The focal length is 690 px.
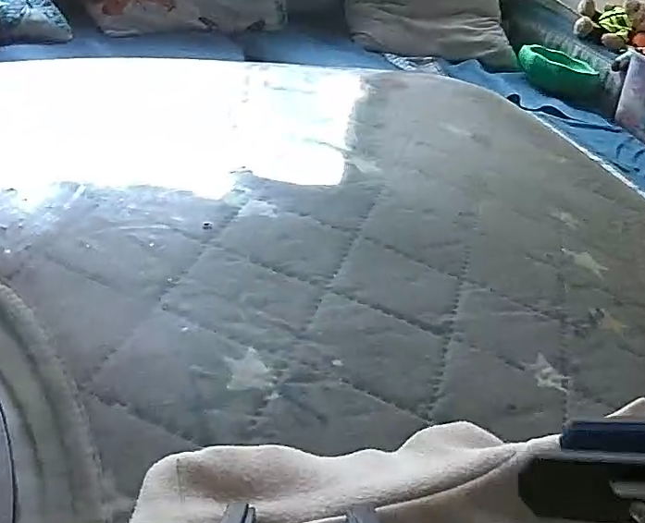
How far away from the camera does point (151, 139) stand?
1.252 feet

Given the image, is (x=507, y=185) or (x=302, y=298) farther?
(x=507, y=185)

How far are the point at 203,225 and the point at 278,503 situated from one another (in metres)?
0.17

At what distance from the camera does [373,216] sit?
1.197 ft

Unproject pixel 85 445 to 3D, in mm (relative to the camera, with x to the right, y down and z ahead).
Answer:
(-72, 54, 194)

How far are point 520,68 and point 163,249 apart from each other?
83.22 inches

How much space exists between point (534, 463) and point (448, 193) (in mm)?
257

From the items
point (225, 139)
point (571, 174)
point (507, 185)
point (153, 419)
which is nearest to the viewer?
point (153, 419)

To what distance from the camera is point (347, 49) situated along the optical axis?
196.1cm

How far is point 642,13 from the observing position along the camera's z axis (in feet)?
6.75

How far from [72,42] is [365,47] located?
0.88 meters

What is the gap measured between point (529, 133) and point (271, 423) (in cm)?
44.0

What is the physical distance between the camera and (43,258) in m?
0.27

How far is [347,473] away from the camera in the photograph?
0.18 metres

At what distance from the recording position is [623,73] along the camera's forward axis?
2.01 m

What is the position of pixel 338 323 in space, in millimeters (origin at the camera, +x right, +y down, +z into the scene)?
(6, 25, 277)

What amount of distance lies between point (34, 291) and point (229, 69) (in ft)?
1.04

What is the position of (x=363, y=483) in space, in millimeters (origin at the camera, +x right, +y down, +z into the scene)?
(11, 59, 176)

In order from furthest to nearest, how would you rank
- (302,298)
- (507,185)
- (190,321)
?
(507,185), (302,298), (190,321)

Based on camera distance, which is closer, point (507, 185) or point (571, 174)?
point (507, 185)

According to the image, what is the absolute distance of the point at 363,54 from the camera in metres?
1.96

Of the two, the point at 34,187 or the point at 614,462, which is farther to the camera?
the point at 34,187

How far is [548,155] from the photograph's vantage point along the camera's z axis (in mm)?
538
